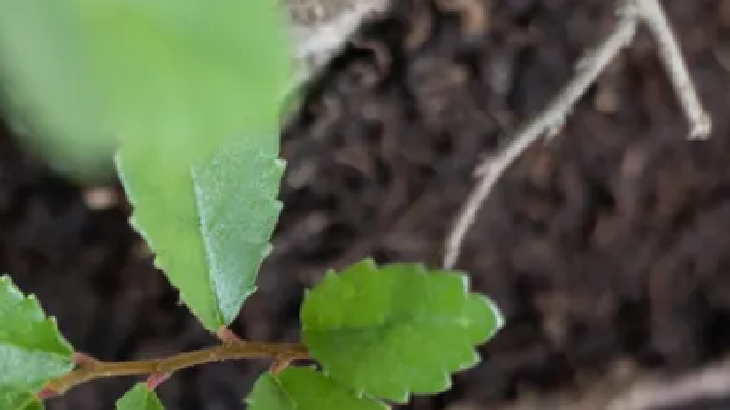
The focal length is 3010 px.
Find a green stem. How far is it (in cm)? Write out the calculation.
Pixel: (177, 363)
Endpoints: (41, 386), (306, 347)
Apparent span = √((306 − 41)² + (386 − 347)²) = 268 px
Real span ≈ 1.9 cm
Distance = focal length × real span ÷ apparent span = 3010 × 1.9 ÷ 268 = 21.3 cm
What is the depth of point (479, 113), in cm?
26.8
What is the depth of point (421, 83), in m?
0.27
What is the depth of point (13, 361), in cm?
21.4
